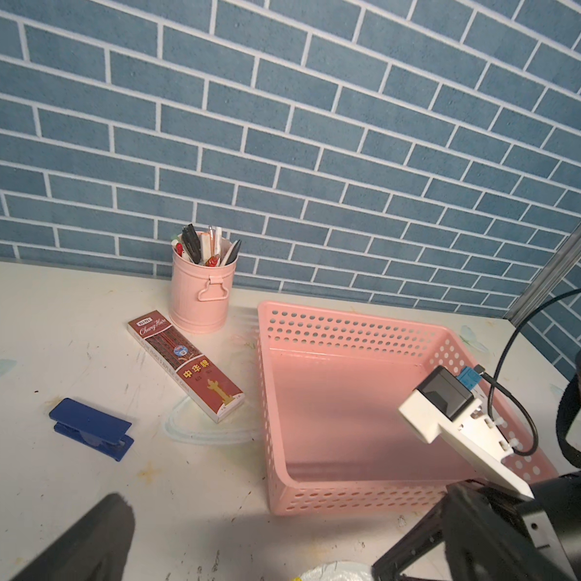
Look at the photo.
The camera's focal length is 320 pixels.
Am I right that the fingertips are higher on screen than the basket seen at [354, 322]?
Nope.
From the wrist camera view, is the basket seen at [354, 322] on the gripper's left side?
Nope.
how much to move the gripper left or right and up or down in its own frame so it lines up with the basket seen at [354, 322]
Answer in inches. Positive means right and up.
(4.3, -6.2)
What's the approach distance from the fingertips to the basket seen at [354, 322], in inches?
15.0
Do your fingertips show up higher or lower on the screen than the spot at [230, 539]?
Higher.
